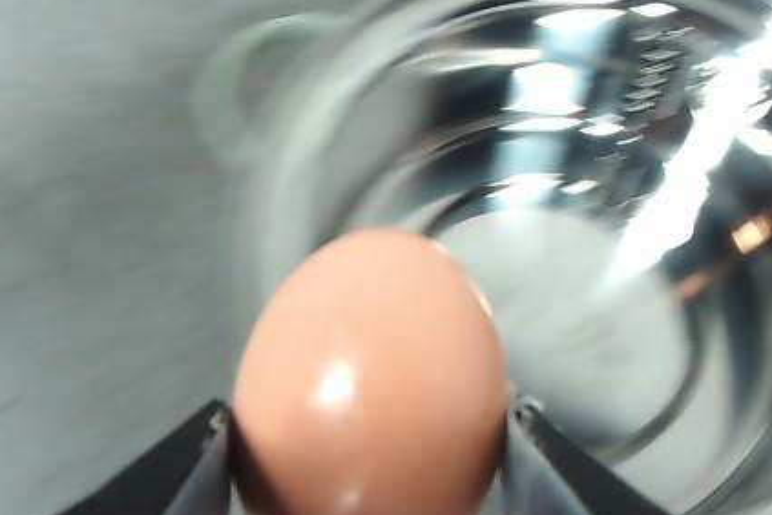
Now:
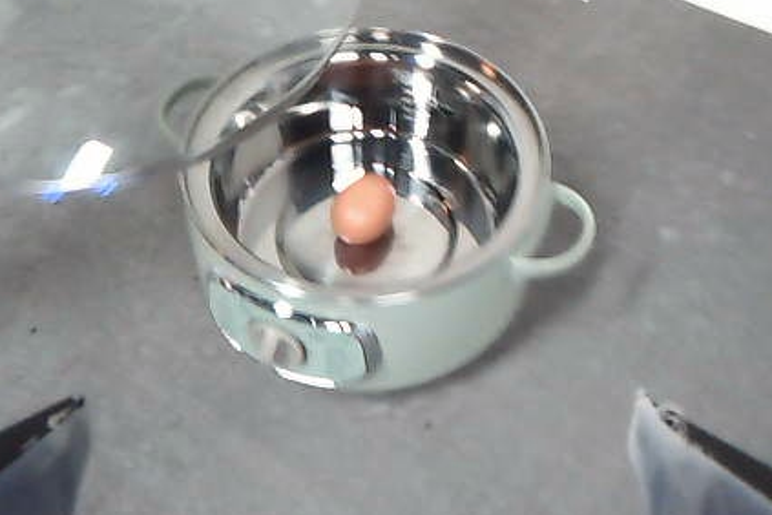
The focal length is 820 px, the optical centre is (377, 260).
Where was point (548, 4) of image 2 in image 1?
out of view
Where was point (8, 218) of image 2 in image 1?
out of view
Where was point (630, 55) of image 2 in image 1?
out of view
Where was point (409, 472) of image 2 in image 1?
out of view
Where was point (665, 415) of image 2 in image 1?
on the gripper
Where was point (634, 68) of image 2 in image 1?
out of view
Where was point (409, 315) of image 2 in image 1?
out of view
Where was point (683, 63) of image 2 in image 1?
out of view
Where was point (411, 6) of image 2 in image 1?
out of view
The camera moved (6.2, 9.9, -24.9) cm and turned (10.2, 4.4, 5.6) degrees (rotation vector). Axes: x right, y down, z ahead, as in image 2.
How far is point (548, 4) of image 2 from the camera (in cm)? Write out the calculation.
Match in image 1: out of view, so can't triangulate
Depth by eye ≈ 81.9 cm
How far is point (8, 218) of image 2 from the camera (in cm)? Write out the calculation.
Match in image 1: out of view, so can't triangulate
Depth by eye ≈ 67.0 cm
